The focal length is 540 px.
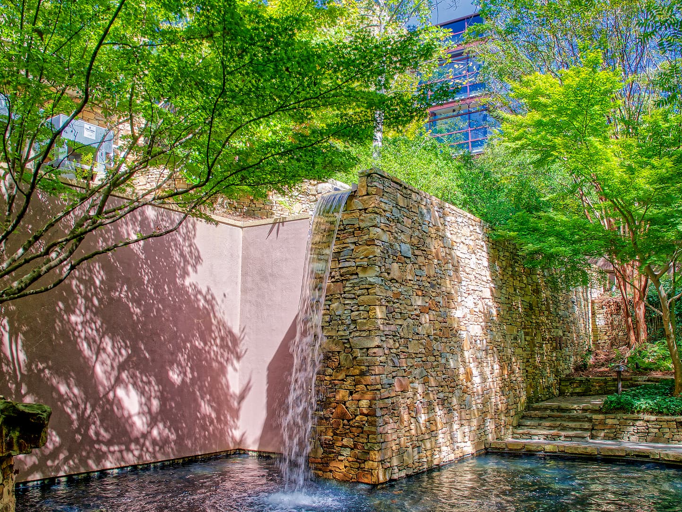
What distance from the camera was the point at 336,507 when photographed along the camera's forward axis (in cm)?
542

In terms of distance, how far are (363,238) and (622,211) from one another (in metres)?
4.88

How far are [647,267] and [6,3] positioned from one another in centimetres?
924

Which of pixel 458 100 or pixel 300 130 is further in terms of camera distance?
pixel 458 100

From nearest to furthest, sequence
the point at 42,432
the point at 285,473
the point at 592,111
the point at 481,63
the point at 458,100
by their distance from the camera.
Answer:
the point at 42,432
the point at 285,473
the point at 592,111
the point at 458,100
the point at 481,63

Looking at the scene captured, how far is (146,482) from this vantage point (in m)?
6.46

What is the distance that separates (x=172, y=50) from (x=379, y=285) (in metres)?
3.37

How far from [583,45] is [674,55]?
1994mm

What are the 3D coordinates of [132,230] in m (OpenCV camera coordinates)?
(-2.86, -0.35, 7.54)

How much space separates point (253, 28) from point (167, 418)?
17.9 feet

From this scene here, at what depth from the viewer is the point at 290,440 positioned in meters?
7.28

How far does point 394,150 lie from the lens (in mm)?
13736

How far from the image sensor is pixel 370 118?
5.62 m

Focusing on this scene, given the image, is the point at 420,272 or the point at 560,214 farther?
the point at 560,214

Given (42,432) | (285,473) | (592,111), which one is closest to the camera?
(42,432)

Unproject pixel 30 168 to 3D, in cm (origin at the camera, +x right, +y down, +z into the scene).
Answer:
(-403, -114, 719)

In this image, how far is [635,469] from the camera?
696cm

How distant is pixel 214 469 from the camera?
7300 millimetres

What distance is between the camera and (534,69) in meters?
12.6

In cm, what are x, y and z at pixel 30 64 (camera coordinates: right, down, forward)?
(-266, -165, 476)

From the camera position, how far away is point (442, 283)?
26.0ft

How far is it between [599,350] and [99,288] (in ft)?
40.7

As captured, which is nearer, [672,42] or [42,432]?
[42,432]
